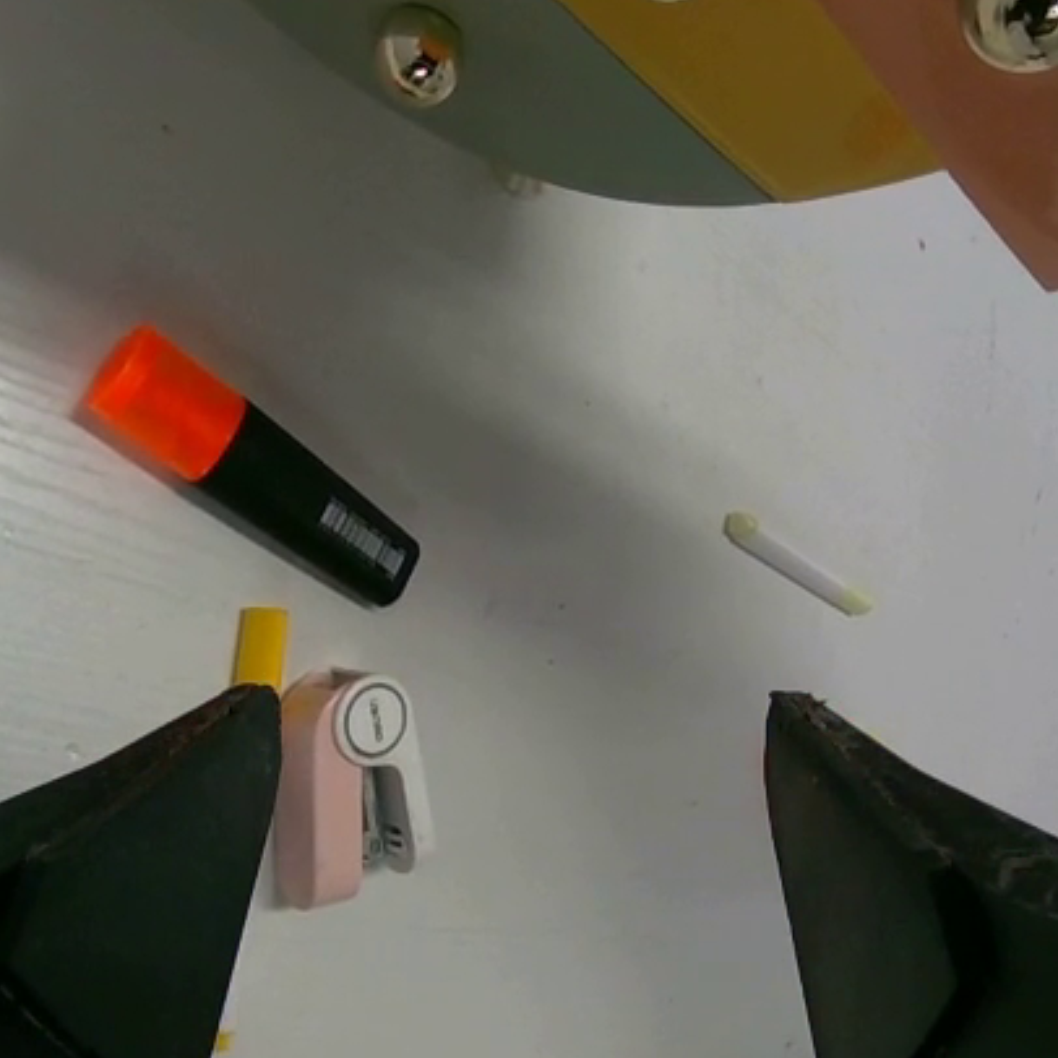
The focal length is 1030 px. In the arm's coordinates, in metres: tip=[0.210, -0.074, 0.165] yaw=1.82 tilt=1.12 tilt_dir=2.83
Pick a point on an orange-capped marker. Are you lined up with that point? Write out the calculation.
Orange-capped marker: at (152, 392)
Spot straight below the gripper: (75, 654)
Error right in the image ~ 0.012 m
Error up in the image ~ 0.065 m
Image right, in the arm's axes = (cos(yaw), sin(yaw)) = (cos(1.82), sin(1.82)) = (-0.247, 0.969)
Image up, in the arm's axes = (-sin(yaw), cos(yaw)) = (-0.969, -0.247)
Move = error right * image right + error up * image up = 0.012 * (-0.247, 0.969) + 0.065 * (-0.969, -0.247) = (-0.066, -0.004) m
Target = tip + move = (0.210, -0.074) + (-0.066, -0.004) = (0.144, -0.078) m
Distance to move = sqrt((-0.066)**2 + (-0.004)**2) = 0.066 m
Lined up (within 0.02 m)? 0.066 >= 0.02, so no
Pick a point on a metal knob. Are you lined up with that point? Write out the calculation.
Metal knob: at (1033, 14)
Spot straight below the gripper: (75, 654)
Error right in the image ~ 0.045 m
Error up in the image ~ 0.098 m
Image right, in the arm's axes = (cos(yaw), sin(yaw)) = (cos(1.82), sin(1.82)) = (-0.247, 0.969)
Image up, in the arm's axes = (-sin(yaw), cos(yaw)) = (-0.969, -0.247)
Move = error right * image right + error up * image up = 0.045 * (-0.247, 0.969) + 0.098 * (-0.969, -0.247) = (-0.106, 0.019) m
Target = tip + move = (0.210, -0.074) + (-0.106, 0.019) = (0.104, -0.055) m
Distance to move = sqrt((-0.106)**2 + 0.019**2) = 0.108 m
Lined up (within 0.02 m)? 0.108 >= 0.02, so no
